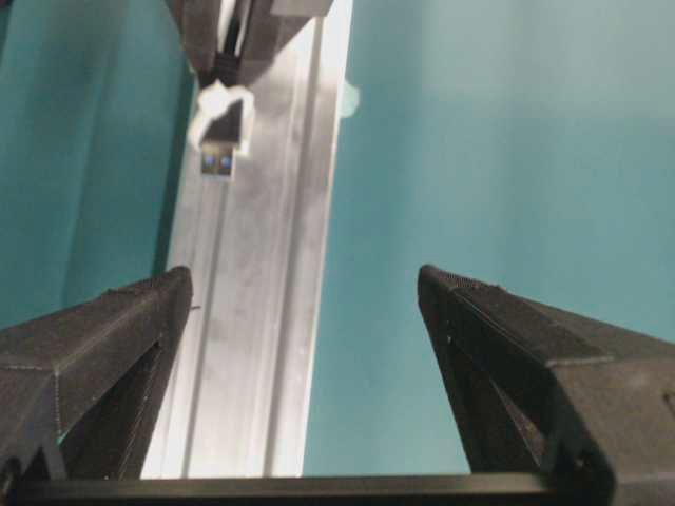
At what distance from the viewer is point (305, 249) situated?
25.7cm

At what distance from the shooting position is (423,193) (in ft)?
0.974

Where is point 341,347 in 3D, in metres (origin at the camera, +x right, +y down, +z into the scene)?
(0.007, 0.041, 0.280)

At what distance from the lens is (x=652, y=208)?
30.8 centimetres

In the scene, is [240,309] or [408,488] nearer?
[408,488]

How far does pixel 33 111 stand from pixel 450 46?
18.8 centimetres

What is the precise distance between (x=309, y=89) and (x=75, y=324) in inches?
7.46

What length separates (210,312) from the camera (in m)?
0.249

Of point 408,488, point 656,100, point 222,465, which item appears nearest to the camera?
point 408,488

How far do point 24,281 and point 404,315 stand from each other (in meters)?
0.156

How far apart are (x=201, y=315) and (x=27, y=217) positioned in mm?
88

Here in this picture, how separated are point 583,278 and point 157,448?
193mm

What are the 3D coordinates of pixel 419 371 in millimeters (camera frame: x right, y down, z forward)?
(39, 52, 281)

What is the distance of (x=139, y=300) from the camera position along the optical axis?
0.118 m

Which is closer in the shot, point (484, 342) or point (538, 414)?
point (538, 414)

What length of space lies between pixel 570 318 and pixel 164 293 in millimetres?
74

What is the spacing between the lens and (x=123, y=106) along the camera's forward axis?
28.8 centimetres

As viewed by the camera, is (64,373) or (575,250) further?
(575,250)

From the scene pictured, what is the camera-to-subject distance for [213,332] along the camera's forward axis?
0.248 meters

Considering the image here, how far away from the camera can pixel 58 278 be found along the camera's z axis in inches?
10.66

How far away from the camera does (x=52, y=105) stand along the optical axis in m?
0.284

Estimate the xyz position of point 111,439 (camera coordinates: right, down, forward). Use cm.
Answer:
(-3.8, 3.4, 11.8)

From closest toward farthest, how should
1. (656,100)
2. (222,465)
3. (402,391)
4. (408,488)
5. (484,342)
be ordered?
(408,488) < (484,342) < (222,465) < (402,391) < (656,100)
